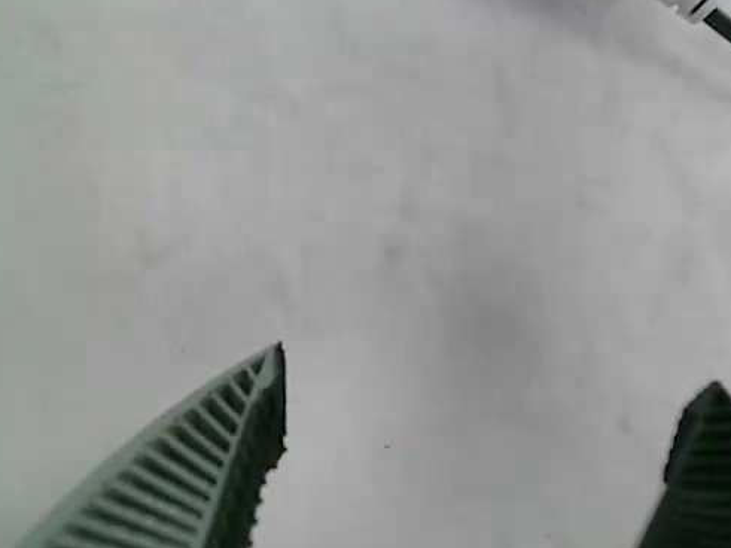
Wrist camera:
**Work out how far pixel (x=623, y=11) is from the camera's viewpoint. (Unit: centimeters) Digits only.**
18.1

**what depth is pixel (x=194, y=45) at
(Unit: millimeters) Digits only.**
187

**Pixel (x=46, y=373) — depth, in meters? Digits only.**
0.182

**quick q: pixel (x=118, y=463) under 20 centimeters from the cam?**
Yes

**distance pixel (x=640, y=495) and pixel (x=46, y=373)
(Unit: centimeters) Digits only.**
15.7

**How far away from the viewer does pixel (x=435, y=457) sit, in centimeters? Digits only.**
17.4

